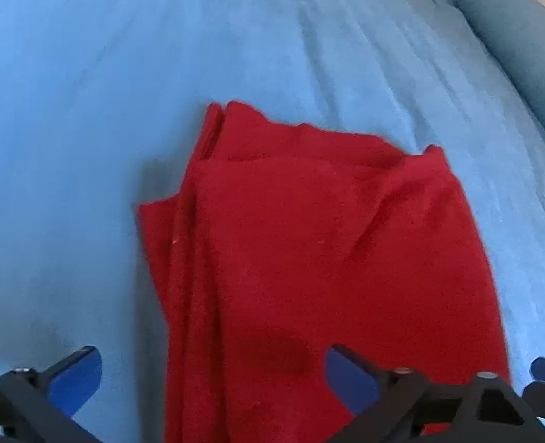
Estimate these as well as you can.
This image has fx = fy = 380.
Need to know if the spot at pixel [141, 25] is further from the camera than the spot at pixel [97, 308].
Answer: yes
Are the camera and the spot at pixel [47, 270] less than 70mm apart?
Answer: no
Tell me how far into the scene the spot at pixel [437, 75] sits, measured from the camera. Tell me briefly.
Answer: About 499mm from the camera.
